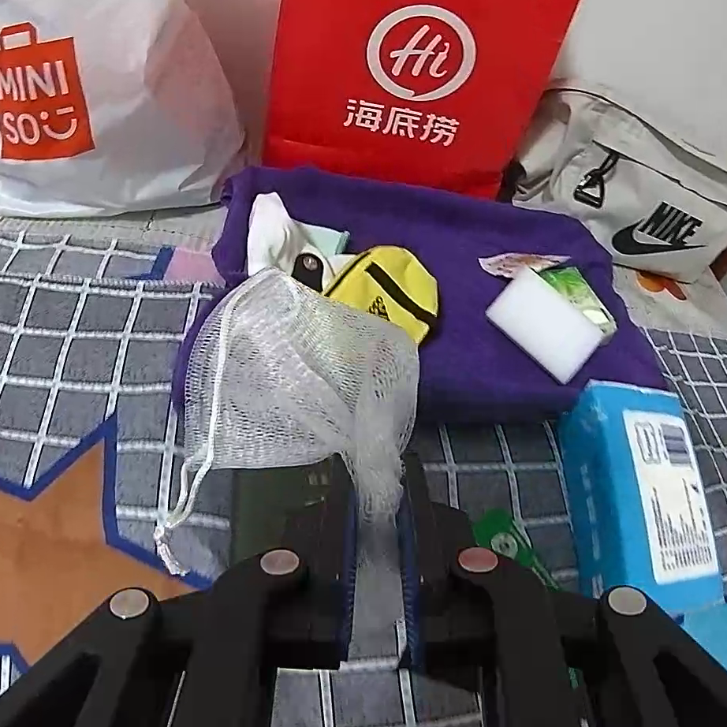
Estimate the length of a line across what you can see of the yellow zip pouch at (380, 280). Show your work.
Physical size ≈ 7.4 cm
Edge pixels: (346, 262), (439, 311)
Apparent size = sqrt((439 - 346)^2 + (311 - 262)^2) = 105 px
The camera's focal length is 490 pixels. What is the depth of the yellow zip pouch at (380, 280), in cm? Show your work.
Depth = focal length * physical size / apparent size = 490 * 7.4 / 105 = 34.5 cm
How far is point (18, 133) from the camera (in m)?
0.247
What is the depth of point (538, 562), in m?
0.264
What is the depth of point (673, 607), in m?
0.205
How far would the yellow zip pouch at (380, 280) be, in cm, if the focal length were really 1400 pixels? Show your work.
Depth = focal length * physical size / apparent size = 1400 * 7.4 / 105 = 98.7 cm
